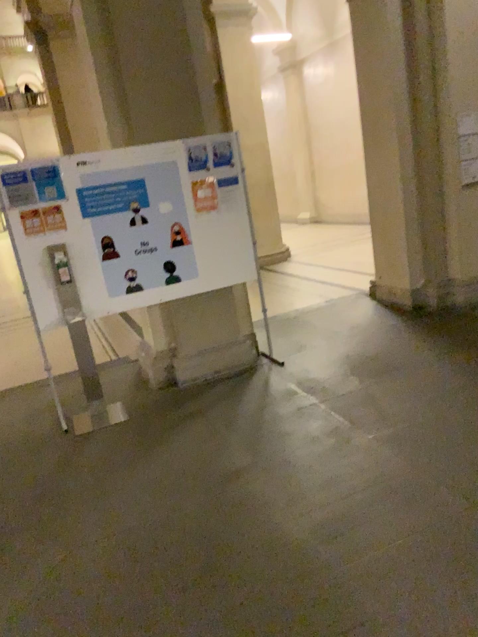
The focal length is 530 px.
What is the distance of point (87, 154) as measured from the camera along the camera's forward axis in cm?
385

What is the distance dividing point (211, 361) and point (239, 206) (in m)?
1.32

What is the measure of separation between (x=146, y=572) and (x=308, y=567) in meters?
0.71

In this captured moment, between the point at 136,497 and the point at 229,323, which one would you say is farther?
the point at 229,323

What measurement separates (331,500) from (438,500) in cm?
49

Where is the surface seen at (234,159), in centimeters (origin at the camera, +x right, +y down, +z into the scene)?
(-3, -123, 428)

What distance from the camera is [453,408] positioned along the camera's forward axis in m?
3.27

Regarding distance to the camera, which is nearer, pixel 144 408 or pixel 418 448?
pixel 418 448

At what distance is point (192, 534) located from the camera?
2.51 metres

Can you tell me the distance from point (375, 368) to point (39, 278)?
8.55 ft

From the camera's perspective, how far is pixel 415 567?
2.08 meters

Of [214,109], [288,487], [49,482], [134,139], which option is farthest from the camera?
[214,109]

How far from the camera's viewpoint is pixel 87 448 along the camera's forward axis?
3.56 metres

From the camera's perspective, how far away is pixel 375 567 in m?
2.11

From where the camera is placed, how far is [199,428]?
3.61 metres

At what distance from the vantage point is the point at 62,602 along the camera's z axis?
7.27 ft

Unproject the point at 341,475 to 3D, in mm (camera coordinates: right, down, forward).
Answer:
(541, 858, 2764)

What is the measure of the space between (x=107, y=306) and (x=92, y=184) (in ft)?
2.99

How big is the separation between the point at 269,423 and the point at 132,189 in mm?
2002

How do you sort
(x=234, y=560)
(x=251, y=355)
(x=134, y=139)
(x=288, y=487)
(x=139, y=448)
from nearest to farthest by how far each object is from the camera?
(x=234, y=560) < (x=288, y=487) < (x=139, y=448) < (x=134, y=139) < (x=251, y=355)

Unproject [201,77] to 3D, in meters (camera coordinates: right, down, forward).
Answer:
(-0.28, -1.84, 4.14)

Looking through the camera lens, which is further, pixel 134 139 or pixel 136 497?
pixel 134 139

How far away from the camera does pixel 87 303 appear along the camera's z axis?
397 centimetres
